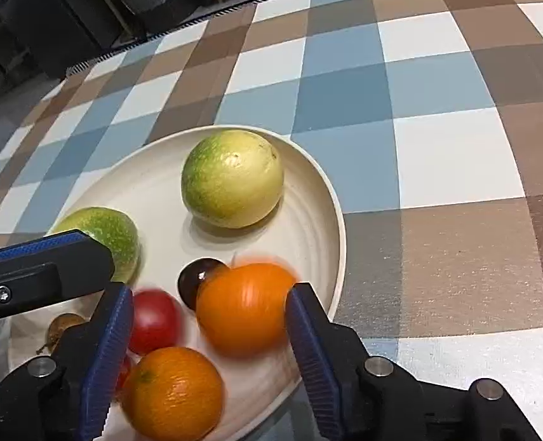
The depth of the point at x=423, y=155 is 20 cm.
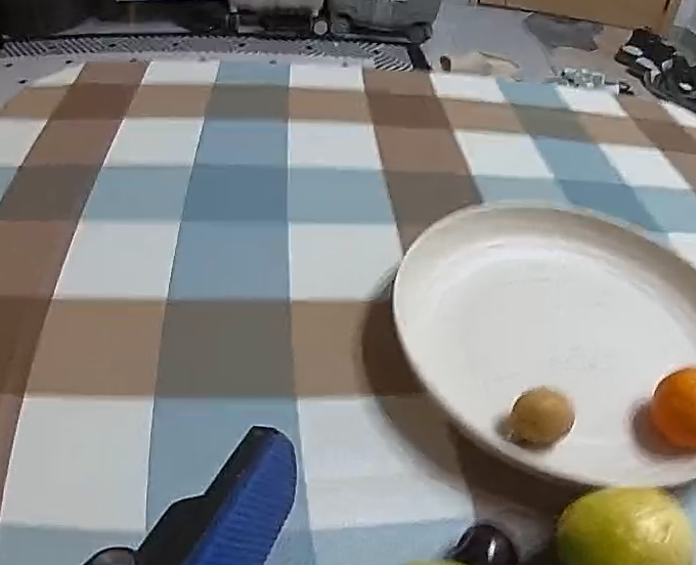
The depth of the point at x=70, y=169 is 40 cm.
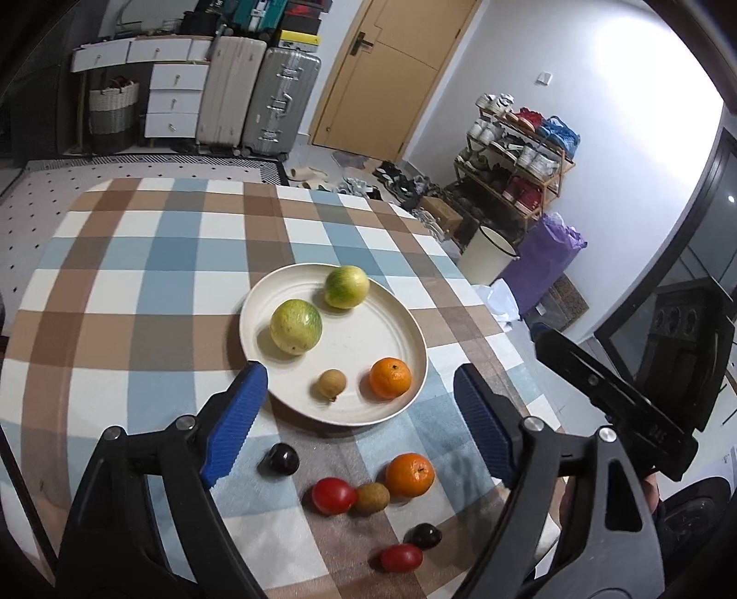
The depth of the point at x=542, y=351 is 13 cm.
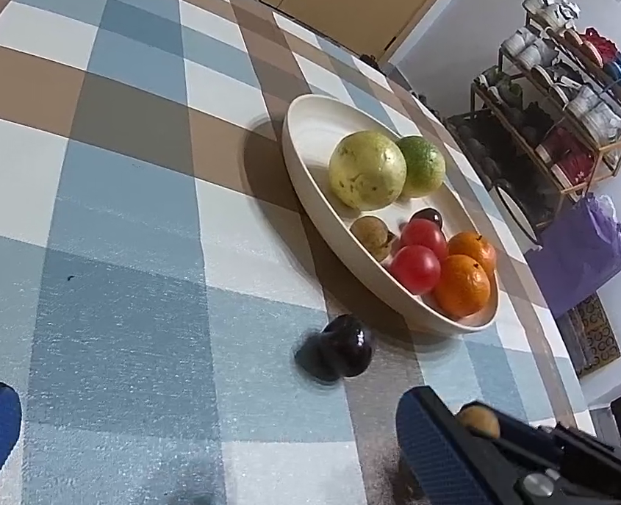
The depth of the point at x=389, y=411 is 21 cm.
